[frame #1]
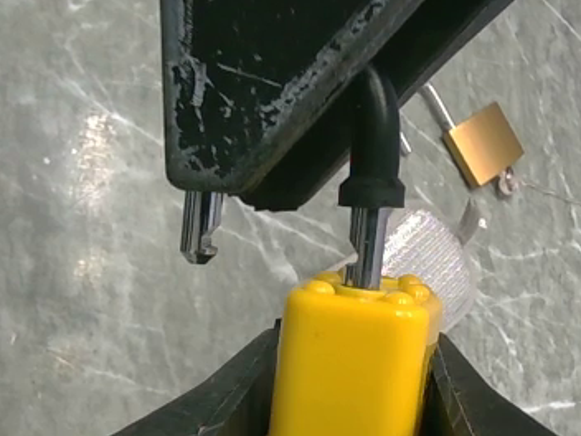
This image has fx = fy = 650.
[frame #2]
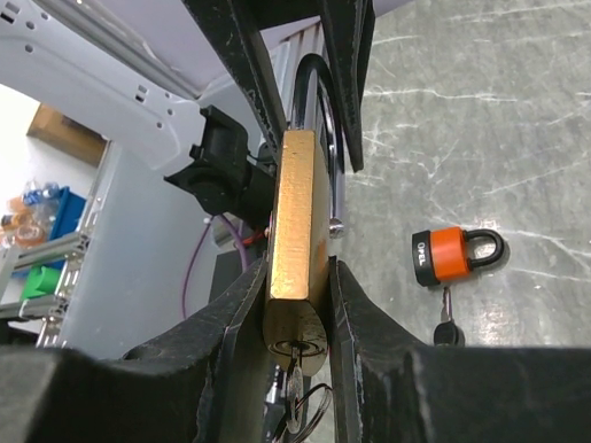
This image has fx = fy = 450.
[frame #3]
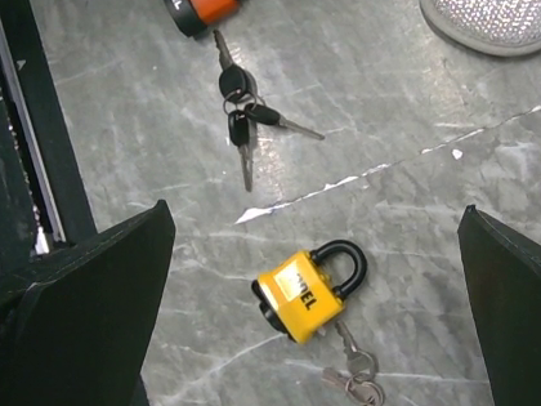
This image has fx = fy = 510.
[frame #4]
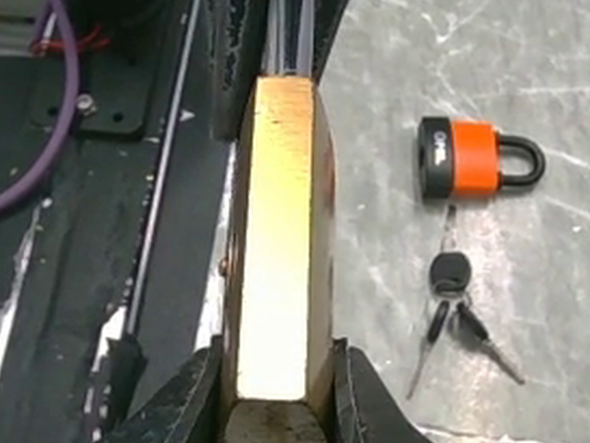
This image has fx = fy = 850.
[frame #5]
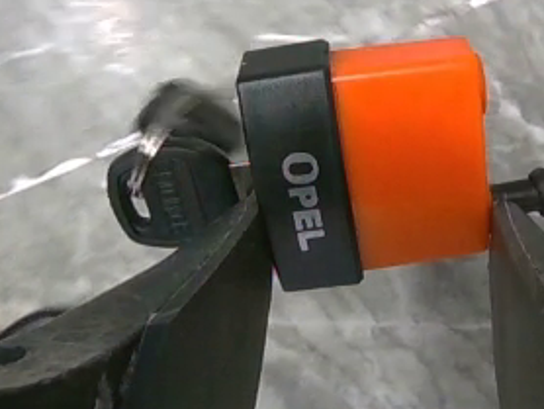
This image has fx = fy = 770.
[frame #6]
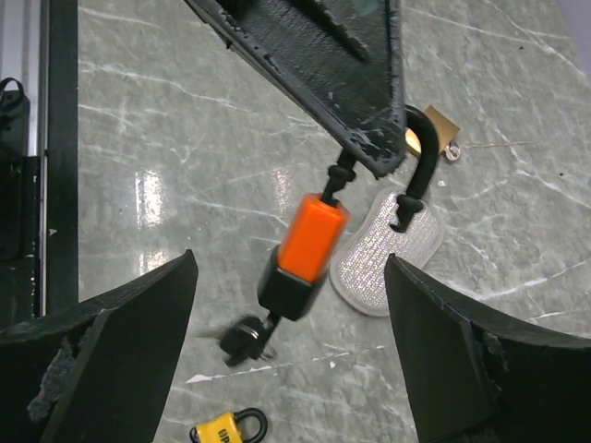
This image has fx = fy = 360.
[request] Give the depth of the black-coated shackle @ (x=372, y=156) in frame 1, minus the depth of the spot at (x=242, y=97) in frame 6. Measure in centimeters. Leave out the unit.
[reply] -35.9
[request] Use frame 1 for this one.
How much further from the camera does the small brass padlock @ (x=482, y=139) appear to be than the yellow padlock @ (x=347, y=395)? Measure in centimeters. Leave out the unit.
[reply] 41.4
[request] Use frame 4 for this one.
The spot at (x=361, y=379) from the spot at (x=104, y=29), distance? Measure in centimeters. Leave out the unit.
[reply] 45.2
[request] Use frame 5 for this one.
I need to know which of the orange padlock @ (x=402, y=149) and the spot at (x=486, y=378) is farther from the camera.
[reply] spot at (x=486, y=378)
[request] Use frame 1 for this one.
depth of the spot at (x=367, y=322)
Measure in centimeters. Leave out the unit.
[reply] 9.5
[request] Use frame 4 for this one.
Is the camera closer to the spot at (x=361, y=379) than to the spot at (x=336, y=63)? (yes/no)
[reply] Yes.
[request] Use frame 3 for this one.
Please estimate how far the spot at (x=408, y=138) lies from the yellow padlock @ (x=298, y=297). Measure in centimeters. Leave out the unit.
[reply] 12.0
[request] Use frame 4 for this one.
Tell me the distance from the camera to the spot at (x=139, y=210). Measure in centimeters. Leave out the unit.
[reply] 49.5
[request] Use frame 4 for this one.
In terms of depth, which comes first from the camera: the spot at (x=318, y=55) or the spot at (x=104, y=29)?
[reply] spot at (x=318, y=55)
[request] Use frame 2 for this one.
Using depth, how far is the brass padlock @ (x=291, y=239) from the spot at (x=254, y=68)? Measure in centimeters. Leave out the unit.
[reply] 8.9
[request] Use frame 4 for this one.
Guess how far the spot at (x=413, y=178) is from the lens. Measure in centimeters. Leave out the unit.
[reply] 49.9
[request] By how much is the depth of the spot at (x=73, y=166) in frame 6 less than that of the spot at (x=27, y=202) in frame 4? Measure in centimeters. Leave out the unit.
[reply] 8.0
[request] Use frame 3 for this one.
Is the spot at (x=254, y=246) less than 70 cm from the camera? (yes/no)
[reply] Yes.
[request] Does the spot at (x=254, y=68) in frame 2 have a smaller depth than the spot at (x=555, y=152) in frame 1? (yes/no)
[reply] Yes.
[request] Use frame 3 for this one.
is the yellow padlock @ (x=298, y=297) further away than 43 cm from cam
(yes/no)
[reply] No.
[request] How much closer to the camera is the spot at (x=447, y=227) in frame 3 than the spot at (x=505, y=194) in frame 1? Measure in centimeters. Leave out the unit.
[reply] 20.8
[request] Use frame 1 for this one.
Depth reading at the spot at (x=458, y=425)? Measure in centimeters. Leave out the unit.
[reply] 8.7
